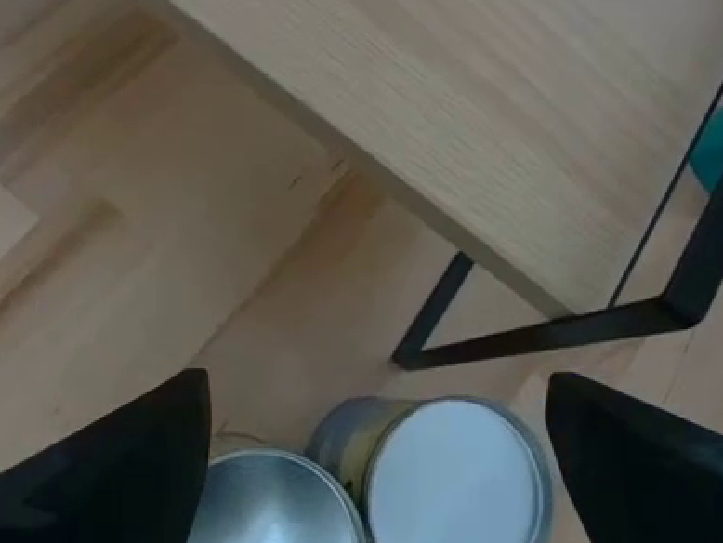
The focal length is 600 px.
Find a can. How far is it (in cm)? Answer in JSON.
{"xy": [435, 462], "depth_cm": 20.0}
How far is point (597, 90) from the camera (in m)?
0.181
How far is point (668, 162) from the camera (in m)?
0.184
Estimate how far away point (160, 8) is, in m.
0.154
